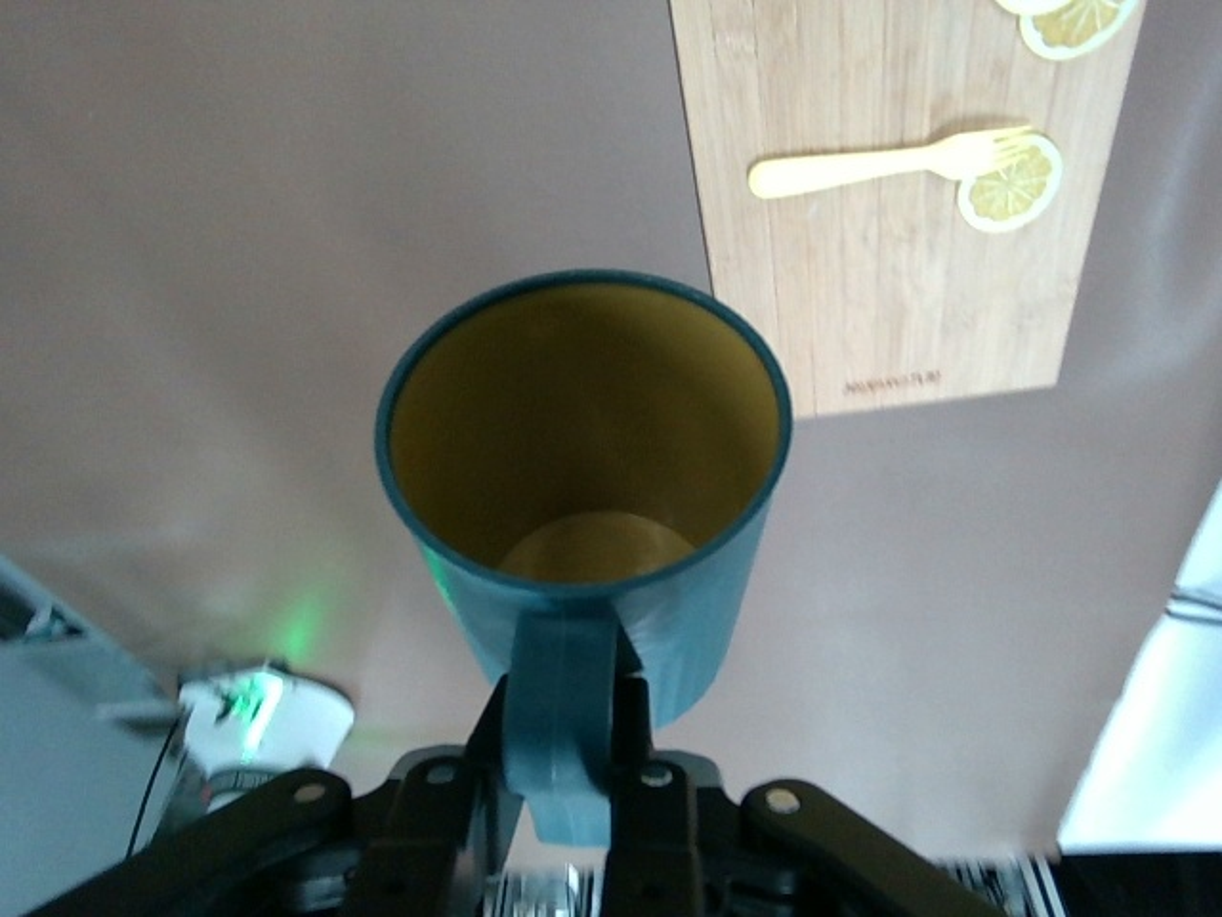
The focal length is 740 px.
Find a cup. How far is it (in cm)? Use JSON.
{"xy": [583, 438], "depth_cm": 21.5}
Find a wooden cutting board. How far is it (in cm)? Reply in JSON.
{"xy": [888, 304], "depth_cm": 50.6}
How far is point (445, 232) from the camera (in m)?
0.50
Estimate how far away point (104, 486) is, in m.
0.69
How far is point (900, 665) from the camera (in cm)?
84.6
